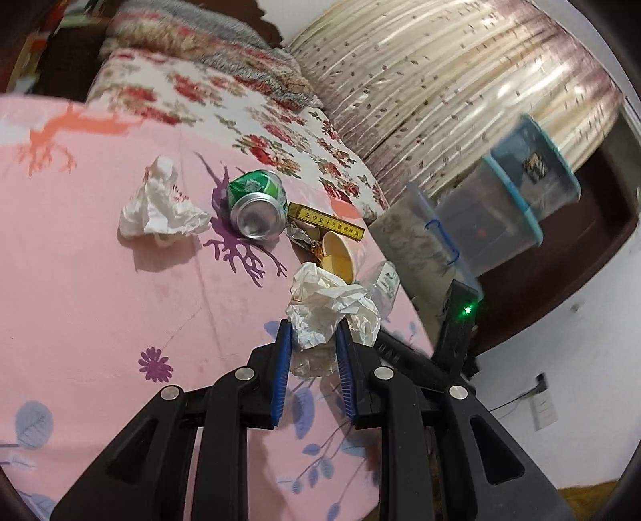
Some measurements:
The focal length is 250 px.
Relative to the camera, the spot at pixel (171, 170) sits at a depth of 0.17 m.
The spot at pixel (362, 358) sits 0.09 m from the camera.
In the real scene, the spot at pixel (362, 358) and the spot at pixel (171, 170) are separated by 0.20 m, point to point.
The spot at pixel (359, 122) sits 1.50 m from the camera.
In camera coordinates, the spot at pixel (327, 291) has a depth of 0.12 m.
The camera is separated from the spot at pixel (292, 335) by 0.11 m.
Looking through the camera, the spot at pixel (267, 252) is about 0.31 m away.
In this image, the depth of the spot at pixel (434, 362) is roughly 0.18 m.
